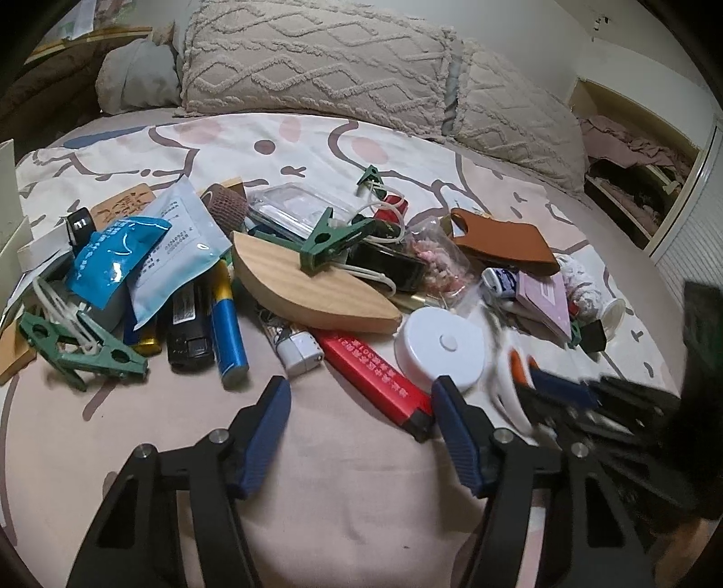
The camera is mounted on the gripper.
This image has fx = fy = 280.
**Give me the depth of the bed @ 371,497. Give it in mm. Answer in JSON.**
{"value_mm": 94}

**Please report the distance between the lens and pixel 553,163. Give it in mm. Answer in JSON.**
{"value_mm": 681}

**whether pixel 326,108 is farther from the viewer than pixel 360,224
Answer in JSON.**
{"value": true}

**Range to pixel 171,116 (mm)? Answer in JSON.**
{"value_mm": 403}

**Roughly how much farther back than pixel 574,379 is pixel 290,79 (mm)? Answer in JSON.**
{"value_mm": 269}

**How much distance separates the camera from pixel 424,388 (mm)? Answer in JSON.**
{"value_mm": 129}

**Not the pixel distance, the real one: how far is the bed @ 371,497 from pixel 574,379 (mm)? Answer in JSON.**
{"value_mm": 176}

